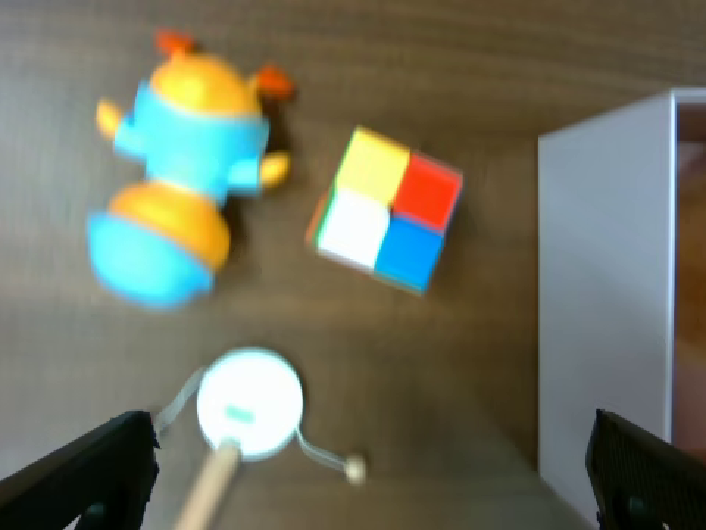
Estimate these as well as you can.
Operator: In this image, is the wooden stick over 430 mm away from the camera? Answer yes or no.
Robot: no
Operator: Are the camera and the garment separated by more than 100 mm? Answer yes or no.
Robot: not found
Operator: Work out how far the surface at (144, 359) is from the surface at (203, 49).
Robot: roughly 151 mm
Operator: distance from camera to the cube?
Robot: roughly 194 mm
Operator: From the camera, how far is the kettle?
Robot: not in this picture
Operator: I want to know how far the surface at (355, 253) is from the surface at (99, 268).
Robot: roughly 102 mm
